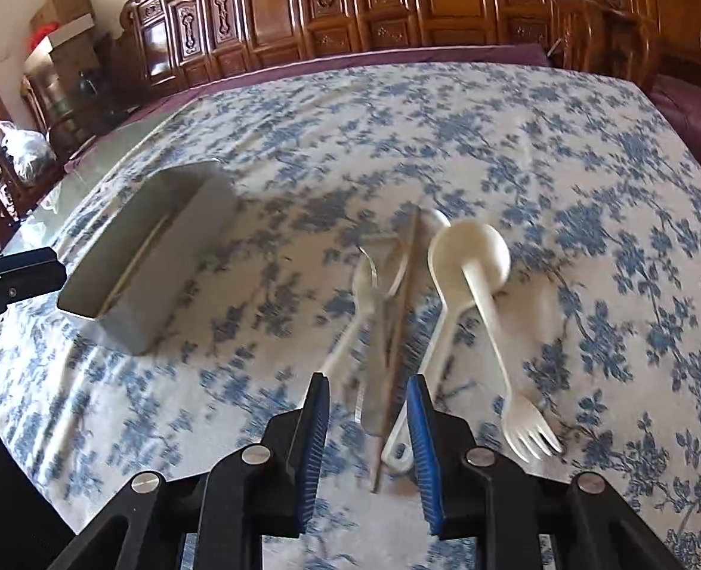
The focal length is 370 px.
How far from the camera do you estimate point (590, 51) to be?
1.618 feet

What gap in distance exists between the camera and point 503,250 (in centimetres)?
23.6

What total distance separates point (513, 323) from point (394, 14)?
1.264 metres

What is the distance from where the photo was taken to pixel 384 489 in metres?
0.173

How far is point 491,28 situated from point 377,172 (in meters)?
1.033

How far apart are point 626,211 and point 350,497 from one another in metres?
0.320

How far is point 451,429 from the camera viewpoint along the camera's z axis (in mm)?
88

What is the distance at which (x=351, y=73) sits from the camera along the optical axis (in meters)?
0.620

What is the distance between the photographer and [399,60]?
962 millimetres

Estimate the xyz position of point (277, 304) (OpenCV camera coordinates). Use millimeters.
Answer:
(-56, 14, 277)

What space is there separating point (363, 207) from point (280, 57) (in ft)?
4.261

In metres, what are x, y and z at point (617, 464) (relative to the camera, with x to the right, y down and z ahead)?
(0.146, 0.098, 0.144)

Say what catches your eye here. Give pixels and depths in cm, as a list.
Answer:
- table (609, 228): 25.1 cm
- metal spoon (370, 396): 21.2 cm
- white fork (531, 431): 17.3 cm

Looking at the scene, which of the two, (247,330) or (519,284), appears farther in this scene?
(247,330)

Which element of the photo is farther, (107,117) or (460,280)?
(107,117)

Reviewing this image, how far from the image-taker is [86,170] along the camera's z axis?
72.6cm

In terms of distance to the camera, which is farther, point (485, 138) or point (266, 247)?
point (485, 138)

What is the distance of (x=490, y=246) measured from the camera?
0.789 feet
